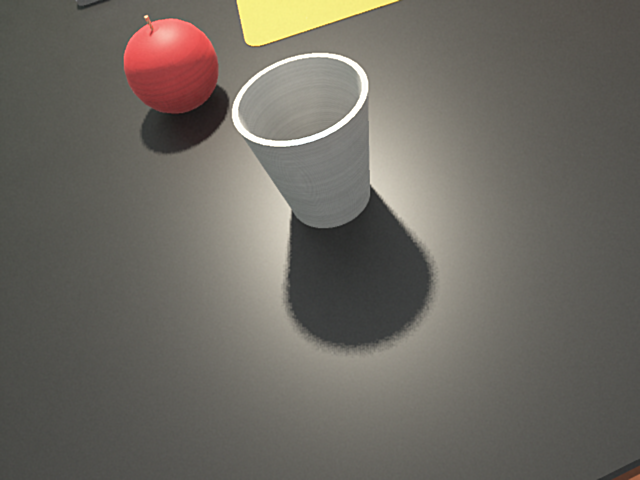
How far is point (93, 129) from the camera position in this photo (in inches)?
17.45

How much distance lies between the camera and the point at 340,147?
26.7cm

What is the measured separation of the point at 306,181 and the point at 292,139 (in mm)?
57

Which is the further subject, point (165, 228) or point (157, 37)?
point (157, 37)

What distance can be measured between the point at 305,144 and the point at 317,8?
271mm

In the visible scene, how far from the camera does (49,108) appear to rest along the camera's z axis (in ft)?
1.57

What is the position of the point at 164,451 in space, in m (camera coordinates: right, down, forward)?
(-0.076, 0.103, 0.263)

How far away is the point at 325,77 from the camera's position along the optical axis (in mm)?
303

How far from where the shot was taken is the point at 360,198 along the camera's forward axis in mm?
314

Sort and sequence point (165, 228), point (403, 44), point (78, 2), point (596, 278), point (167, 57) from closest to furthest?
1. point (596, 278)
2. point (165, 228)
3. point (167, 57)
4. point (403, 44)
5. point (78, 2)

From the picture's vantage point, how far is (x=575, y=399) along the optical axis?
0.23 m

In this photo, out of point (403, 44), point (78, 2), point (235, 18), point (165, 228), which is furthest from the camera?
point (78, 2)

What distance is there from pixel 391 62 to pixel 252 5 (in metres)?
0.18

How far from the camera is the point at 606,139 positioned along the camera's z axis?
316 millimetres

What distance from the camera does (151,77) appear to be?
1.253ft

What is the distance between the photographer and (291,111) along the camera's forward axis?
0.32 m

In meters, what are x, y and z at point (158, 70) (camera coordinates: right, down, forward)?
(-0.114, -0.120, 0.379)

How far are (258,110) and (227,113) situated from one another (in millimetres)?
121

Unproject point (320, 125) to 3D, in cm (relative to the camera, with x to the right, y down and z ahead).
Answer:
(0.0, -7.0, 32.8)

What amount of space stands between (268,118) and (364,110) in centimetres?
6.7

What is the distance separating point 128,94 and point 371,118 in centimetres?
22.4

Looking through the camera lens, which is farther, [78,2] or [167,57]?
[78,2]

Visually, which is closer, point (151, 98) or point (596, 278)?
point (596, 278)
